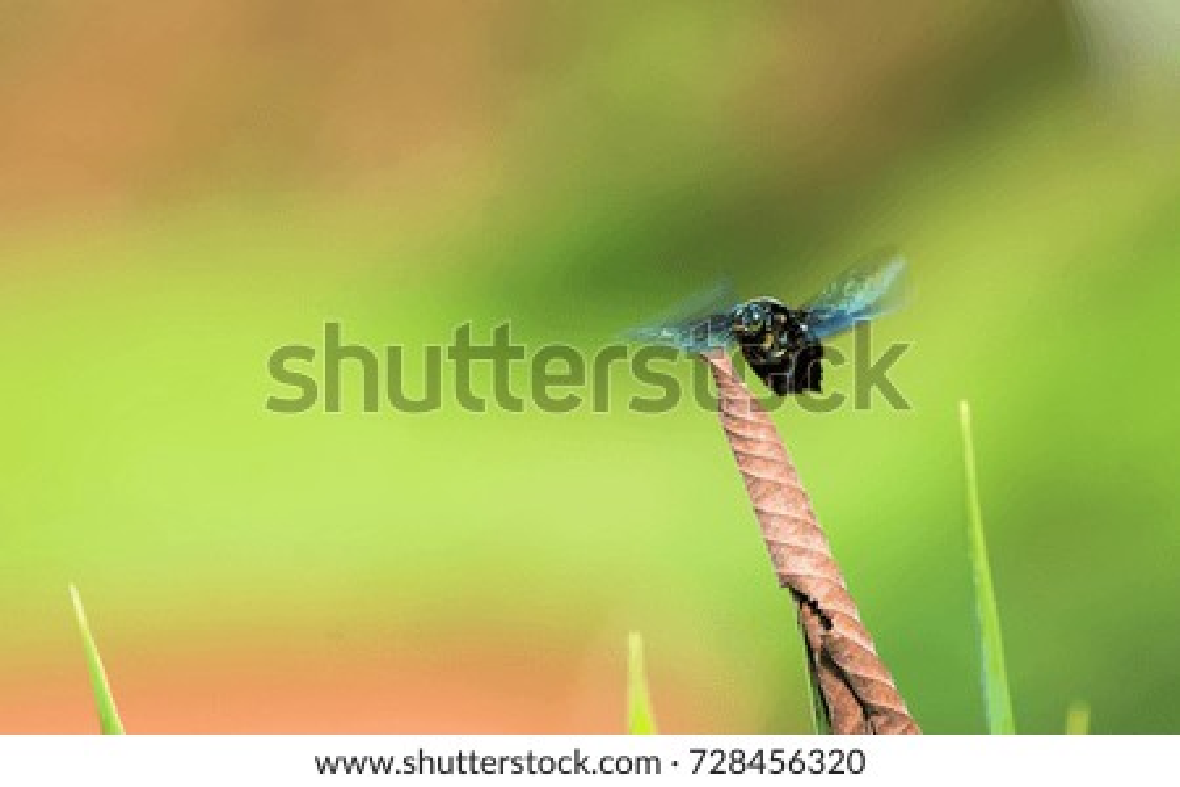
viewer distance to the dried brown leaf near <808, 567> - 38.2 cm
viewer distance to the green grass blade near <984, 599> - 37.8 cm
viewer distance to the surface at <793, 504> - 38.3 cm
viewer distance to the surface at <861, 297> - 54.8 cm
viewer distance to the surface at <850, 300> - 54.8 cm
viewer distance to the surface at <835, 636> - 38.3 cm
